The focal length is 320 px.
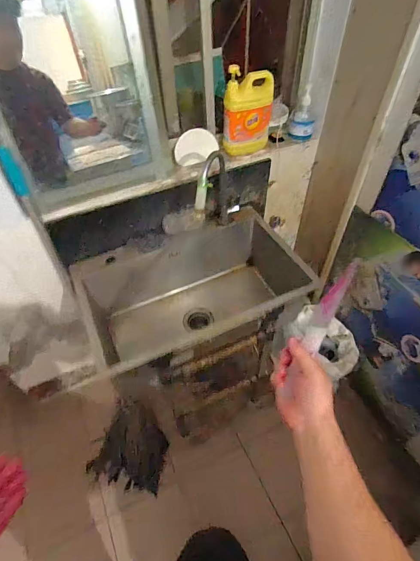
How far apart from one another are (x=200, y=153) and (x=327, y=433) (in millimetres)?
943

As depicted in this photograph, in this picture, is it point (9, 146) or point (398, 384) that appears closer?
point (9, 146)

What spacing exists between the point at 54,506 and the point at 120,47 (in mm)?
1656

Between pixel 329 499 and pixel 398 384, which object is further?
pixel 398 384

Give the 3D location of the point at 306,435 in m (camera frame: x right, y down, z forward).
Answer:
(0.126, 0.203, 0.417)

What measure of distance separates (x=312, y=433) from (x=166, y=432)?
44.59 inches

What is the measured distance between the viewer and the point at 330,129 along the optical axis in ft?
3.84

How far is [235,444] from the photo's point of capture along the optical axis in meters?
1.37

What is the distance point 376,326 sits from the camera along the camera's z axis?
1.25 m

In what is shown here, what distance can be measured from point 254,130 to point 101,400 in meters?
1.24

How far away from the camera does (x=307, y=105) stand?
43.71 inches

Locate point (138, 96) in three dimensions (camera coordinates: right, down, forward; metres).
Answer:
(-0.193, -0.496, 0.901)

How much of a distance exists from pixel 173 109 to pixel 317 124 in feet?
1.72

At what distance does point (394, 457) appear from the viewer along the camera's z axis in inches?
51.63

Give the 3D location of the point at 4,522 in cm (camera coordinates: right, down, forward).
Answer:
(-23.9, 28.1, 36.0)

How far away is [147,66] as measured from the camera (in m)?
0.87

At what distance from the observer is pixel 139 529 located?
1199 millimetres

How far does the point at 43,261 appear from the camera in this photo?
3.487 ft

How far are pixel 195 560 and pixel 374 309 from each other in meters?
0.99

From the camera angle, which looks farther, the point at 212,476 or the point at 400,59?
the point at 212,476

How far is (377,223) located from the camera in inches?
43.15

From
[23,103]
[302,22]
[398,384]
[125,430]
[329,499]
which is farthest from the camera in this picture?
[125,430]

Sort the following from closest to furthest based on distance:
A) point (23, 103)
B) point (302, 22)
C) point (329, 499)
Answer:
point (329, 499)
point (23, 103)
point (302, 22)
